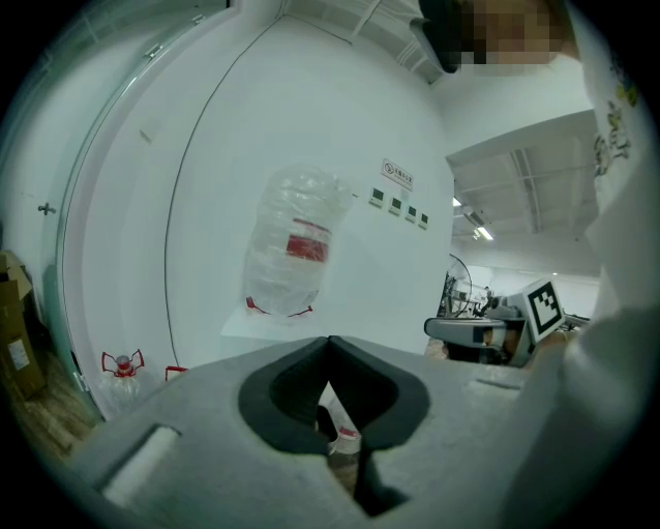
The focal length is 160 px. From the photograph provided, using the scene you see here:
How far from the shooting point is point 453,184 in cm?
109.8

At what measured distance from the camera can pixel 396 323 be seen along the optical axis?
91.3 cm

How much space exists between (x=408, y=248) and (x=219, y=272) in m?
0.985

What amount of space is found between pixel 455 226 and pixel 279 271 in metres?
5.283

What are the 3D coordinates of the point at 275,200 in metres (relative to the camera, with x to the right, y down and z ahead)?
(-0.148, -0.174, 0.394)

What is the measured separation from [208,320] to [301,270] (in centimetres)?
48.6

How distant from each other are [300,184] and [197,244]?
1.536 ft

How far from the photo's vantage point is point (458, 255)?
4.266 meters

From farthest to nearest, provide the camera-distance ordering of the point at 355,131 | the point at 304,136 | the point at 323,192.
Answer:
the point at 355,131, the point at 304,136, the point at 323,192

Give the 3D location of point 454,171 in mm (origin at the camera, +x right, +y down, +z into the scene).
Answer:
(1201, -893, 1124)

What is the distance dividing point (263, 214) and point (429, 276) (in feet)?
3.629

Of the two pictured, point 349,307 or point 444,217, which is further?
point 444,217

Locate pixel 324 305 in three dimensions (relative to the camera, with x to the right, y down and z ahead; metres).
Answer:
(-0.027, 0.194, 0.718)

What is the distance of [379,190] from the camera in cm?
78.1

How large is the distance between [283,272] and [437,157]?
1.482m

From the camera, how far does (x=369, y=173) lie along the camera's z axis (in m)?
0.753

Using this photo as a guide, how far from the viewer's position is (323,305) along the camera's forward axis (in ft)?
2.349

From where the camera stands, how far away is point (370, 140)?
740 millimetres

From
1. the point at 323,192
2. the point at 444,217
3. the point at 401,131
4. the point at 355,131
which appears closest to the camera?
the point at 323,192

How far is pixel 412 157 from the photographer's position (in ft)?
2.861

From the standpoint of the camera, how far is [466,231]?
388.2 cm

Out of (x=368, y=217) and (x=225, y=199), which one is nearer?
(x=225, y=199)

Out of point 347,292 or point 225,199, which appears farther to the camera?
point 347,292
